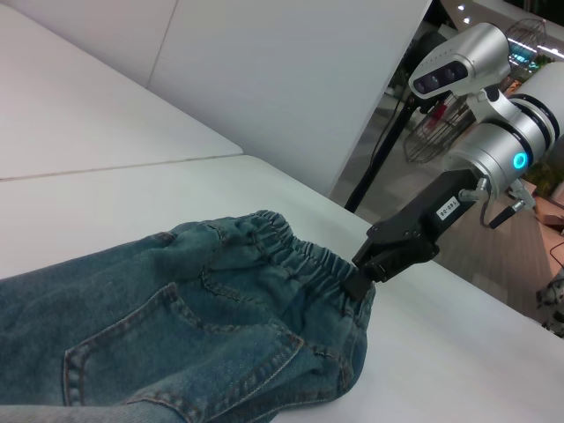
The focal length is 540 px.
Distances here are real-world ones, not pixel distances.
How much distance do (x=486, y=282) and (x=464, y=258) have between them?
0.851ft

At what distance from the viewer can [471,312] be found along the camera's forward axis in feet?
2.102

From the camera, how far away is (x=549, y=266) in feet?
12.491

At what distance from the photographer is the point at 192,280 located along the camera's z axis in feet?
1.317

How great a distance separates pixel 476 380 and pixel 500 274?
2.865 meters

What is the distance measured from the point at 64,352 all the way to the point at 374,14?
0.663 meters

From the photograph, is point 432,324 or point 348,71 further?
point 348,71

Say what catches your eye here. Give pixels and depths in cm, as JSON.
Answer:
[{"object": "elastic waistband", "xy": [292, 256], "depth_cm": 46.9}]

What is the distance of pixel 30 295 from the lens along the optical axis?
319 millimetres

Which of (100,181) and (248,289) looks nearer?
(248,289)

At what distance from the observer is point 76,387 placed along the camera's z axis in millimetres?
281

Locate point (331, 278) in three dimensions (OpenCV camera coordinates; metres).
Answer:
(0.047, 0.055, 0.455)

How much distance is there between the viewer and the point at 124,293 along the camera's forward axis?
13.69 inches

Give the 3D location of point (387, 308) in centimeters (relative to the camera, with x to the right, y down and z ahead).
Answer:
(11.3, 9.7, 54.9)

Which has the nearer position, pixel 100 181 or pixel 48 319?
pixel 48 319

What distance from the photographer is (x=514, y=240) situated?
4.077m

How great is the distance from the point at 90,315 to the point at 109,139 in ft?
1.153

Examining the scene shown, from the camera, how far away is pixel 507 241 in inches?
155.53
